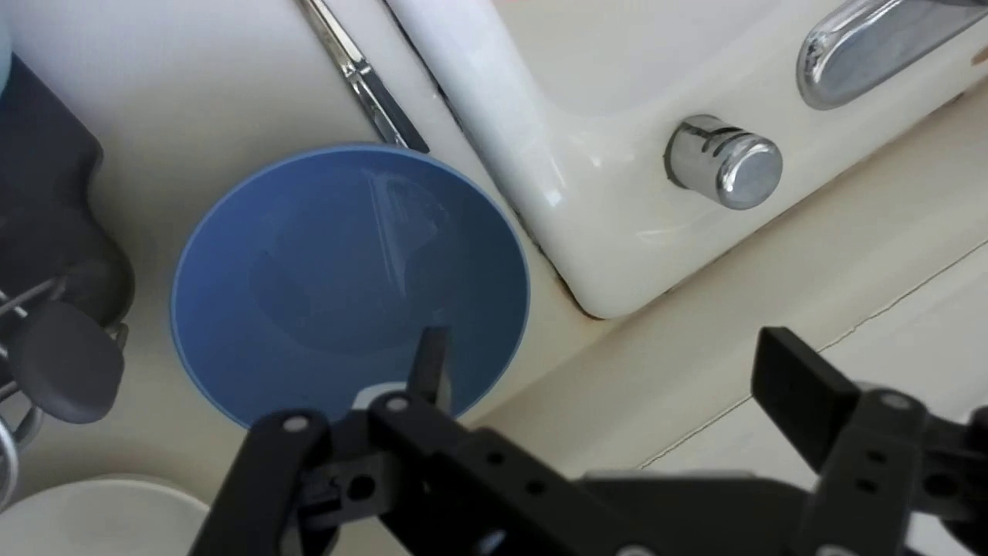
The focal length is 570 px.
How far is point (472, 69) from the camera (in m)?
0.287
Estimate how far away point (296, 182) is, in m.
0.282
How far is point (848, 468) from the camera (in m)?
0.089
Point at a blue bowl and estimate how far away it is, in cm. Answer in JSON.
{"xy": [355, 249], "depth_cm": 31.9}
